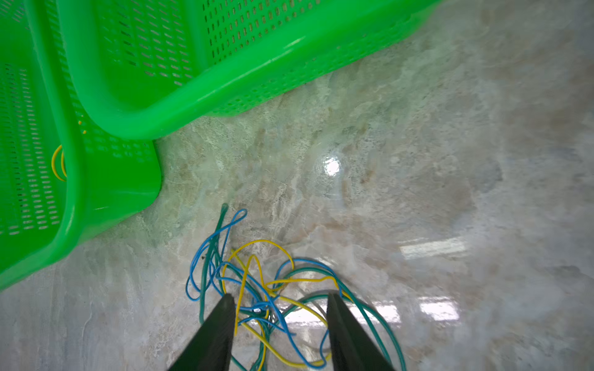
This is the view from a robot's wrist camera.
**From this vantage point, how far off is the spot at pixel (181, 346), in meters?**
0.241 m

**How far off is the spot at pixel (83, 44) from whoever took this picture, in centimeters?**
14.2 cm

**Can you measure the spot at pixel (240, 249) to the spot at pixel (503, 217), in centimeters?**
20.6 cm

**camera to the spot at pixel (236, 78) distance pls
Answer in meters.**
0.098 m

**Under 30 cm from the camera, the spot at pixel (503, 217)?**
yep

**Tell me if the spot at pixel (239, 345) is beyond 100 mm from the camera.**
yep

